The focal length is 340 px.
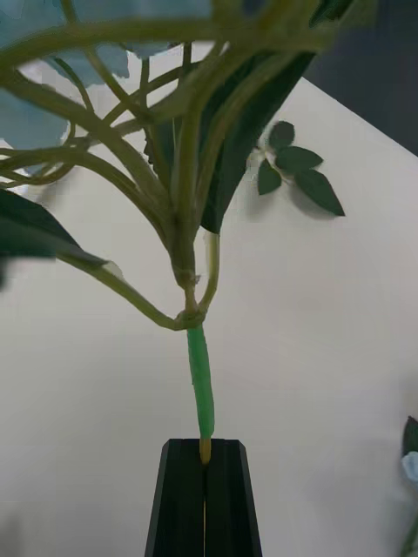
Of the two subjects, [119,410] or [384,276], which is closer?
[119,410]

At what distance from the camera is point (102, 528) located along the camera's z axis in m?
0.30

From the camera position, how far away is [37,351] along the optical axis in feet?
1.02

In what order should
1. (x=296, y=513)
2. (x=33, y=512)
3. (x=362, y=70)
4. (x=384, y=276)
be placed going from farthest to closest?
(x=362, y=70) → (x=384, y=276) → (x=296, y=513) → (x=33, y=512)

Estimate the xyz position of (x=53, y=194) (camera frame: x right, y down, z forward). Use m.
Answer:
(-0.149, -0.082, 0.330)

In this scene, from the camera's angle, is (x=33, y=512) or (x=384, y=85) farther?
(x=384, y=85)

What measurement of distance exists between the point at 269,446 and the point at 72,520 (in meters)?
0.19

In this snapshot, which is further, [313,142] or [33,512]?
[313,142]

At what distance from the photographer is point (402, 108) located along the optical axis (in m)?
0.44

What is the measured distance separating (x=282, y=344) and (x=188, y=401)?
0.11 meters

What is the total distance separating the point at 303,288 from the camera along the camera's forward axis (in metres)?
0.37

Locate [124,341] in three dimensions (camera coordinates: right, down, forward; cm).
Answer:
(-7.9, 6.0, 32.7)

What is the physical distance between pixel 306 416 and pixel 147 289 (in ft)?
0.69

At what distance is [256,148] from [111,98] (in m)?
0.16

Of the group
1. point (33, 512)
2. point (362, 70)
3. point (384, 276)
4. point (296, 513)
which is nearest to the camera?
point (33, 512)

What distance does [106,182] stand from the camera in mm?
342

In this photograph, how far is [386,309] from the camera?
1.278ft

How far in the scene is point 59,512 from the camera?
29.8 cm

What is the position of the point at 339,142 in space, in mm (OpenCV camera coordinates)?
(157, -163, 404)

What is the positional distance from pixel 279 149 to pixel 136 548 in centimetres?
42.4

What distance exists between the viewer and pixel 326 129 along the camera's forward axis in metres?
0.40

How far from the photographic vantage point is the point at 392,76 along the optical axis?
44.3 centimetres

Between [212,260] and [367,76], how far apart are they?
327 millimetres
